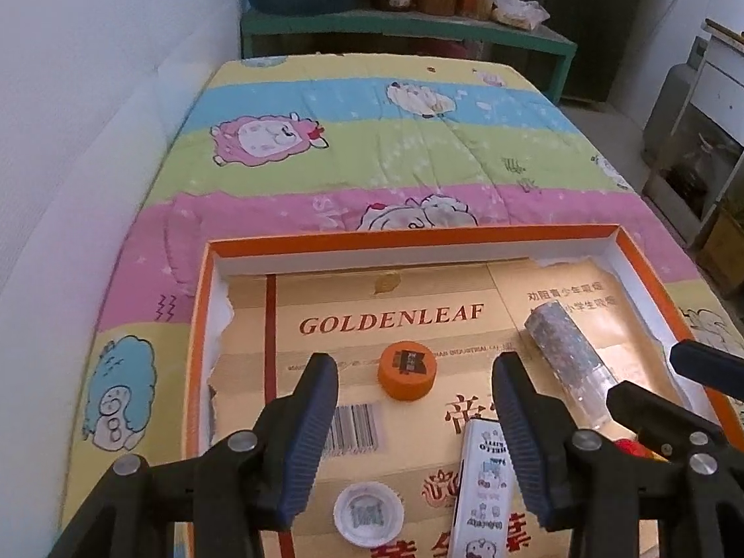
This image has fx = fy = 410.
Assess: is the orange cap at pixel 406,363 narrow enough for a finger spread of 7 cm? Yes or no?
yes
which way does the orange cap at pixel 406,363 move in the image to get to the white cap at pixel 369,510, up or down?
down
